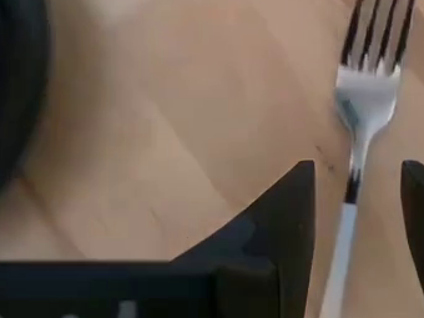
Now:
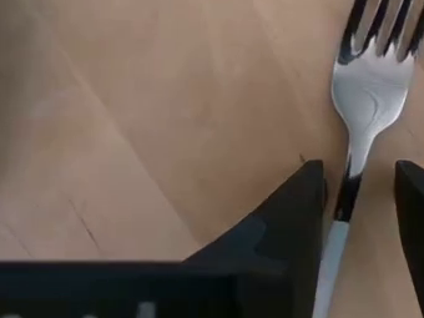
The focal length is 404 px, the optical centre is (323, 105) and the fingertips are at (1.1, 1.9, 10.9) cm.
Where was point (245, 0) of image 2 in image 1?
[264, 30]
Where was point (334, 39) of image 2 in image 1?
[337, 56]
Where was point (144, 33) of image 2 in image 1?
[187, 60]
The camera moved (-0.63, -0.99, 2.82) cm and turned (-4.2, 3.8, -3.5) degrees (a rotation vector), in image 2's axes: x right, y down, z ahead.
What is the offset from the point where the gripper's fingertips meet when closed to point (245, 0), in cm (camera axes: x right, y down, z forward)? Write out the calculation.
Match in image 1: (264, 30)
Lens distortion: small
Without the rotation = (264, 30) rotated by (4.2, -3.8, 3.5) degrees = (241, -7)
Disparity in y = -7 - 0 = -7 px, too small to triangulate
Estimated depth ≈ 11.4 cm
Right of the camera = (x - centre x) × depth / focal length = (245 - 323) × 11.4 / 404 = -2.2 cm
Down from the camera = (y - centre y) × depth / focal length = (0 - 105) × 11.4 / 404 = -3.0 cm
Offset = (right, down, depth) - fingertips = (-2.2, -3.0, 11.4) - (1.1, 1.9, 10.9) = (-3.3, -4.9, 0.5) cm
Between the fingers? no
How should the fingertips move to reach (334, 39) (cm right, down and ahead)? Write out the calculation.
Match in image 1: (337, 56)
Lens distortion: small
Without the rotation = (337, 56) rotated by (4.2, -3.8, 3.5) degrees = (314, 26)
Disparity in x = 314 - 334 = -20 px
Pixels from centre = 314 - 323 = -9 px
Depth = (focal length × move right - pixels from centre × move ahead) / disparity = (404 × (-0.63) - (-9) × 2.82) / (-20) = (-254.52 - (-25.38)) / (-20) = -229.14 / (-20) = 11.5 cm
Right of the camera = (x - centre x) × depth / focal length = (334 - 323) × 11.5 / 404 = 0.3 cm
Down from the camera = (y - centre y) × depth / focal length = (39 - 105) × 11.5 / 404 = -1.9 cm
Offset = (right, down, depth) - fingertips = (0.3, -1.9, 11.5) - (1.1, 1.9, 10.9) = (-0.8, -3.8, 0.6) cm
Between the fingers? no
